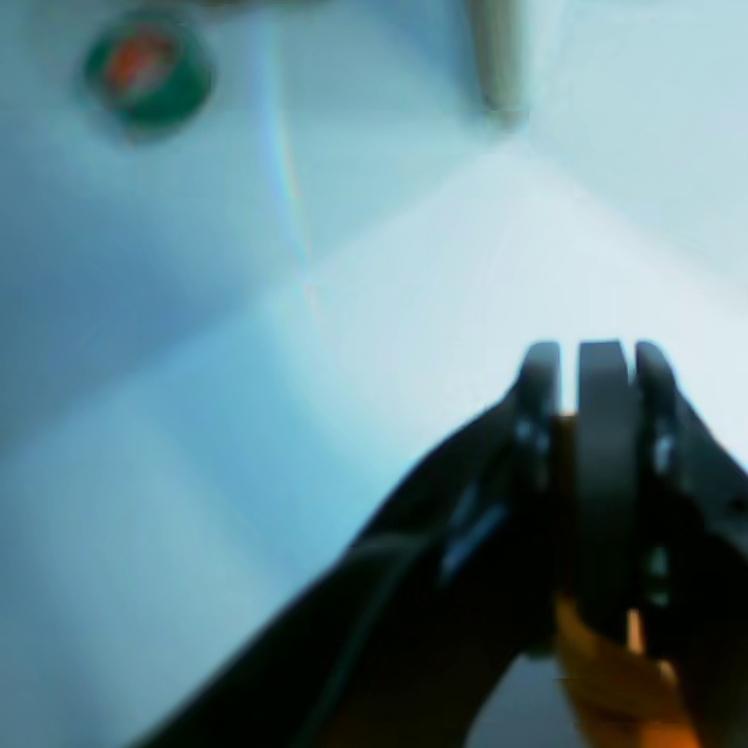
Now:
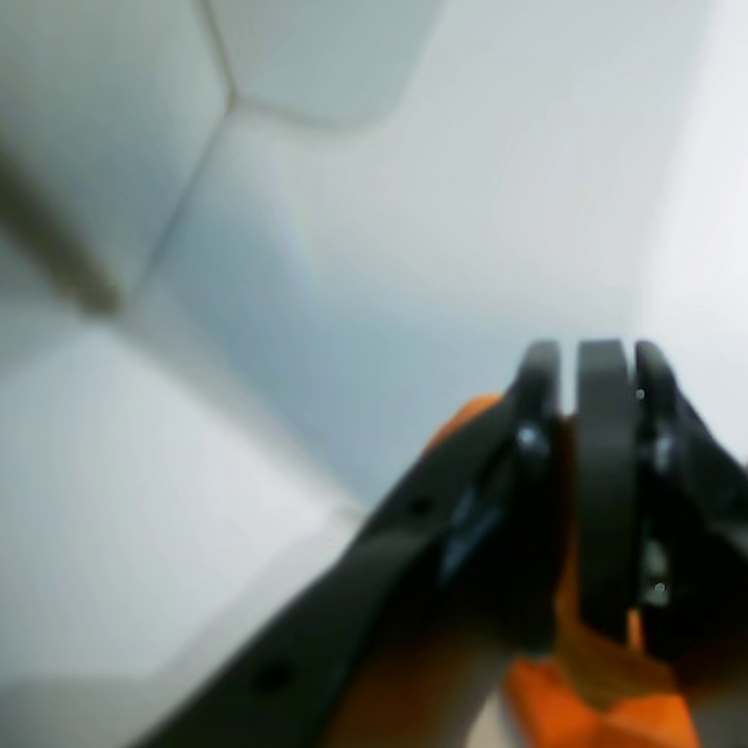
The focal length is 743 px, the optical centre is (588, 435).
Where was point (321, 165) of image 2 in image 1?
[627, 36]
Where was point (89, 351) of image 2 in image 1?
[475, 176]
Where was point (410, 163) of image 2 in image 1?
[695, 28]
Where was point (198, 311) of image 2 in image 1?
[548, 144]
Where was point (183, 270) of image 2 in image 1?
[534, 118]
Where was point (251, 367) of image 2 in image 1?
[592, 179]
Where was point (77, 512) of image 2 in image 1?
[479, 281]
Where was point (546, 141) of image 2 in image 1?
out of view
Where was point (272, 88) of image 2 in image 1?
out of view
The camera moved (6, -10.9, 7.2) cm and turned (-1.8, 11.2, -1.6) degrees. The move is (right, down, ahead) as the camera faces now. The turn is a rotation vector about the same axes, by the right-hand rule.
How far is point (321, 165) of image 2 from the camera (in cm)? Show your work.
Same point in image 1: (627, 36)
Lens distortion: small
Corrected for the turn = (627, 36) rotated by (1.8, -11.2, 1.6) degrees = (492, 1)
Shift in x = 492 - 321 = 171 px
Pixels from centre = 492 - 588 = -96 px
Depth = (focal length · move right - pixels from centre · move ahead) / shift = (743 · 6 - (-96) · 7.2) / 171 = (4458 - (-691.2)) / 171 = 5149.2 / 171 = 30.1 cm
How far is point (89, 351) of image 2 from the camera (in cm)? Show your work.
Same point in image 1: (475, 176)
Lens distortion: small
Corrected for the turn = (475, 176) rotated by (1.8, -11.2, 1.6) degrees = (326, 130)
Shift in x = 326 - 89 = 237 px
Pixels from centre = 326 - 588 = -262 px
Depth = (focal length · move right - pixels from centre · move ahead) / shift = (743 · 6 - (-262) · 7.2) / 237 = (4458 - (-1886.4)) / 237 = 6344.4 / 237 = 26.8 cm
